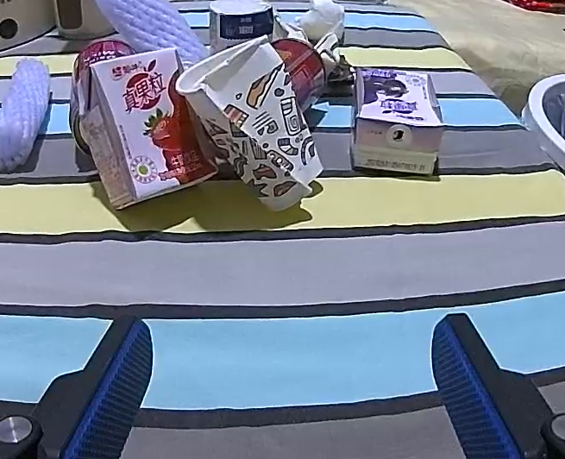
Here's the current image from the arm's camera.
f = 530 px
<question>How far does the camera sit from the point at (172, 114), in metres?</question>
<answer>0.260 m</answer>
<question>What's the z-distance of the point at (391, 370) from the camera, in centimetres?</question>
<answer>20.2 cm</answer>
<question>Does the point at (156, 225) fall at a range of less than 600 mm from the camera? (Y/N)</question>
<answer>Y</answer>
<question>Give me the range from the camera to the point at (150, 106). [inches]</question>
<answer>9.9 in</answer>
